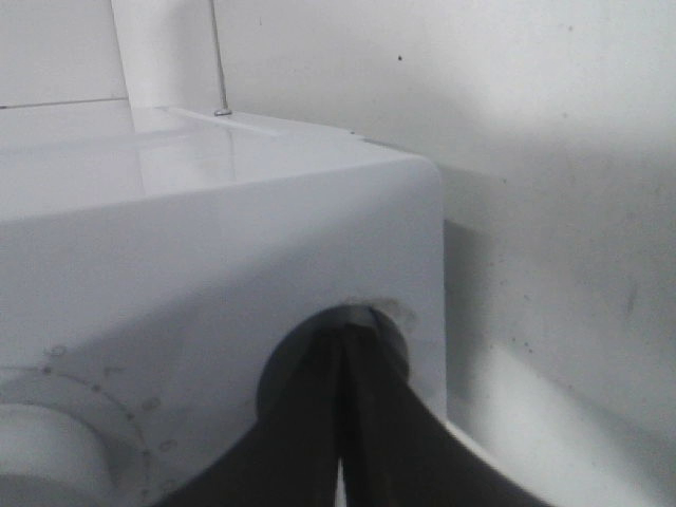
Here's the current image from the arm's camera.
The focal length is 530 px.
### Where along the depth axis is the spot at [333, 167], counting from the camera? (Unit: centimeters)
About 10.7 centimeters from the camera.

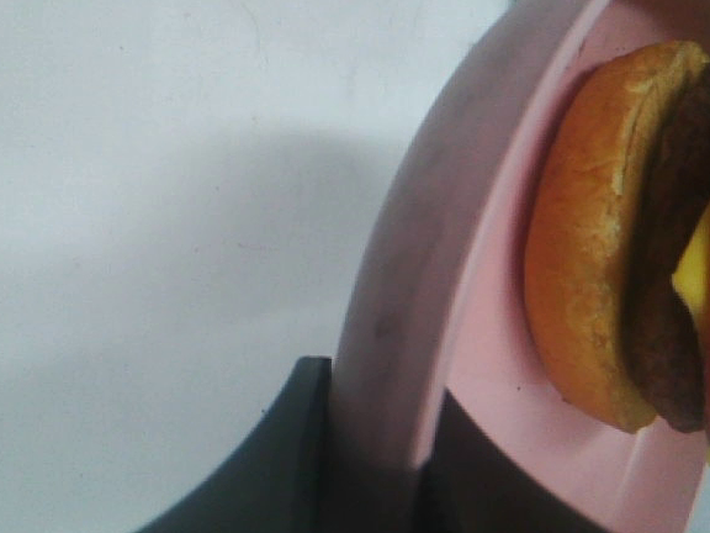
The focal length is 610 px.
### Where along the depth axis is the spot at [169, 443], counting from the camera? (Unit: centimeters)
About 28.3 centimeters from the camera.

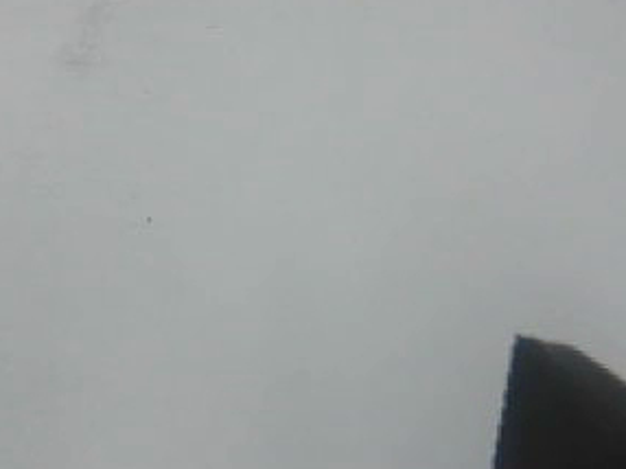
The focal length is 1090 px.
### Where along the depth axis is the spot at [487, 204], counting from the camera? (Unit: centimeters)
About 47.0 centimeters from the camera.

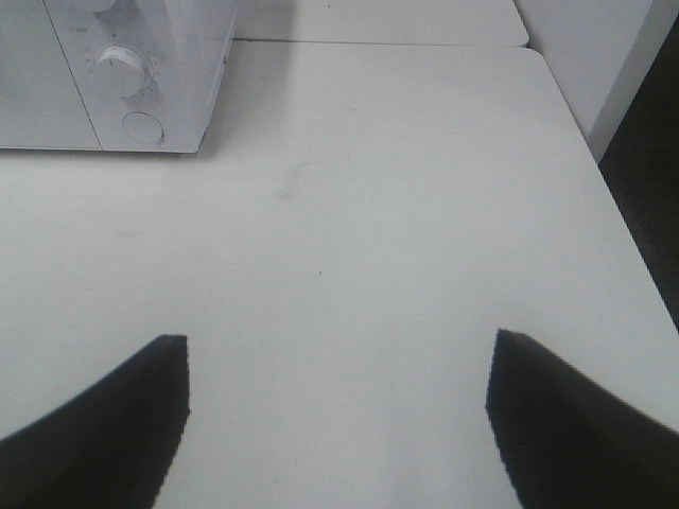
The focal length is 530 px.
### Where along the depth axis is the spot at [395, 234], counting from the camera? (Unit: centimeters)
About 47.8 centimeters from the camera.

